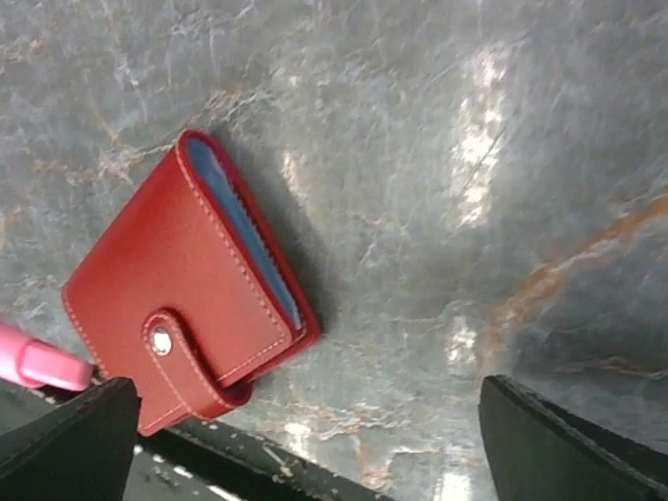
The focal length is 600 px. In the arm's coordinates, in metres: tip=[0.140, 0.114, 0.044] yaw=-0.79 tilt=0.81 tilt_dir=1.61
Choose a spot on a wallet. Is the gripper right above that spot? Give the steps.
Wallet: at (188, 308)
Where the gripper would land: (387, 339)
Offset right in the picture ≈ -0.066 m
Offset up in the picture ≈ 0.000 m
Picture right, in the arm's axes = (cos(yaw), sin(yaw)) = (cos(-0.79), sin(-0.79)) = (0.704, -0.710)
Picture up, in the arm's axes = (-sin(yaw), cos(yaw)) = (0.710, 0.704)
Move = offset right · picture right + offset up · picture up = -0.066 · (0.704, -0.710) + 0.000 · (0.710, 0.704) = (-0.046, 0.047) m
New position = tip + move = (0.140, 0.114) + (-0.046, 0.047) = (0.094, 0.161) m
Distance to move = √((-0.046)² + 0.047²) = 0.066 m
Lined up (within 0.02 m)? 0.066 ≥ 0.02, so no
